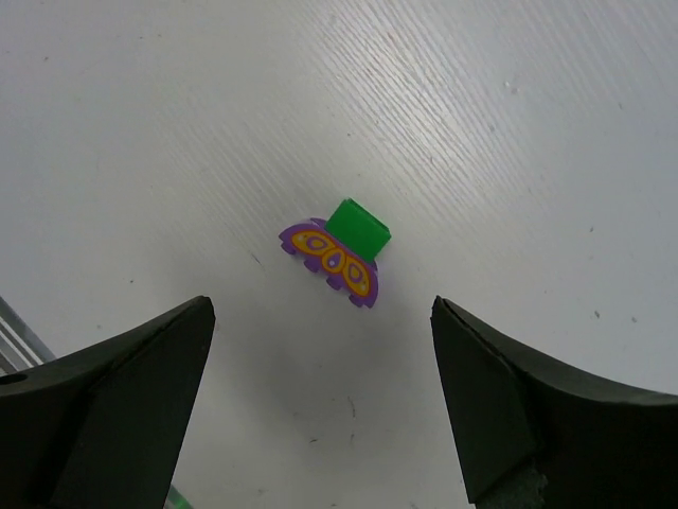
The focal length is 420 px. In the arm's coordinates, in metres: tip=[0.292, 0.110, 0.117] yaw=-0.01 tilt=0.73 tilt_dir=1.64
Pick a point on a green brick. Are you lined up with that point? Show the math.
Green brick: pixel (352, 225)
Going straight down, the gripper lands at: (337, 270)
Gap right in the image ~ 0.008 m
Gap up in the image ~ 0.024 m
Image right, in the arm's axes = (cos(yaw), sin(yaw)) = (cos(-0.01), sin(-0.01)) = (1.000, -0.010)
Image up, in the arm's axes = (-sin(yaw), cos(yaw)) = (0.010, 1.000)
Move = gap right * image right + gap up * image up = 0.008 * (1.000, -0.010) + 0.024 * (0.010, 1.000) = (0.008, 0.024) m
Target = tip + move = (0.292, 0.110) + (0.008, 0.024) = (0.300, 0.134) m
Distance to move = sqrt(0.008**2 + 0.024**2) = 0.025 m
Lined up (within 0.02 m)? 0.025 >= 0.02, so no
